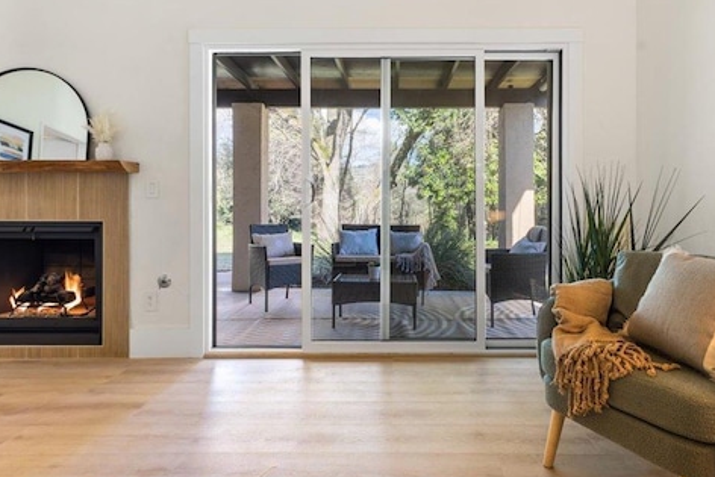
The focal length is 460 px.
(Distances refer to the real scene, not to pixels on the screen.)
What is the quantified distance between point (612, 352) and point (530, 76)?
7.33ft

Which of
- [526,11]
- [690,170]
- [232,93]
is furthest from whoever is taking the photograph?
[232,93]

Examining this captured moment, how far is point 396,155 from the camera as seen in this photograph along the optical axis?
313cm

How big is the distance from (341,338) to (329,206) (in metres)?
0.91

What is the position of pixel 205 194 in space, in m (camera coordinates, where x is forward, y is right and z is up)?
(3.16, -1.03, 0.31)

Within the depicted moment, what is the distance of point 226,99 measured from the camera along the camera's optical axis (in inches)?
217

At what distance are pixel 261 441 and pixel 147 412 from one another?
0.69m

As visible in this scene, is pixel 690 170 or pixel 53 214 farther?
pixel 53 214

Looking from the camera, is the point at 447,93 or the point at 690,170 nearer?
the point at 690,170

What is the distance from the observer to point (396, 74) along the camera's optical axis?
3086mm

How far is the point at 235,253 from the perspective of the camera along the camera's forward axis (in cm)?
552

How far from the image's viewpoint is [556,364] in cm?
165

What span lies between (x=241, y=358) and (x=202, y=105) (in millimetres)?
1714

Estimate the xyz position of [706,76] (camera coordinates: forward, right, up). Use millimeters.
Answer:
(2229, 1808, 838)

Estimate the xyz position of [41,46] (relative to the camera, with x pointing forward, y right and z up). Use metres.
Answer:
(3.14, -2.13, 1.31)

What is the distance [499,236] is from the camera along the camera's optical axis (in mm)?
3145

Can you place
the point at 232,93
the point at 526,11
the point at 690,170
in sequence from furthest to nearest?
the point at 232,93 → the point at 526,11 → the point at 690,170

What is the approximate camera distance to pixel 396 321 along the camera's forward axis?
3.20 metres

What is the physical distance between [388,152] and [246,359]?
1683 mm

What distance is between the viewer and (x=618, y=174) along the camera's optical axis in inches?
117

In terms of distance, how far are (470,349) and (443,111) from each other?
1.63m

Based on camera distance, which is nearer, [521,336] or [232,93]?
[521,336]

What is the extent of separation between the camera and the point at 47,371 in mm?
2972
